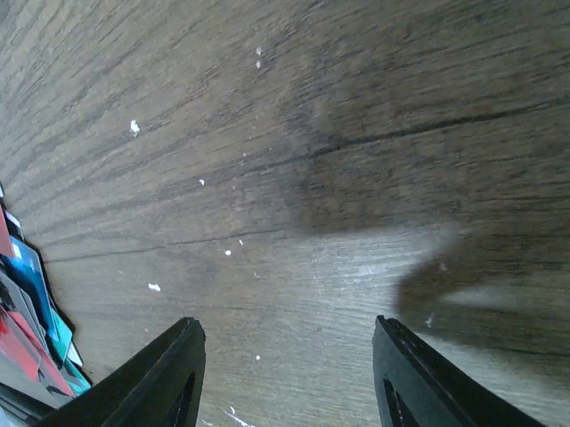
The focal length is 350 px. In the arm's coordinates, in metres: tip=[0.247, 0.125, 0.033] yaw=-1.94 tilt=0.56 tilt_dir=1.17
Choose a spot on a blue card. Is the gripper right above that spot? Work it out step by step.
Blue card: at (24, 269)
Where the gripper would land: (324, 297)
Offset right in the image ≈ -0.232 m
Offset up in the image ≈ -0.066 m (measured in the arm's xy plane; from this camera angle, the point appears above the landing spot)
Image right, in the arm's axes = (cos(yaw), sin(yaw)) = (cos(-1.94), sin(-1.94)) = (-0.361, -0.933)
Image up, in the arm's axes = (-sin(yaw), cos(yaw)) = (0.933, -0.361)
Move = offset right · image right + offset up · image up = -0.232 · (-0.361, -0.933) + (-0.066) · (0.933, -0.361) = (0.022, 0.240) m
New position = tip + move = (0.247, 0.125) + (0.022, 0.240) = (0.269, 0.365) m
Length of the move = √(0.022² + 0.240²) = 0.241 m
Lined up (within 0.02 m)? 0.241 ≥ 0.02, so no
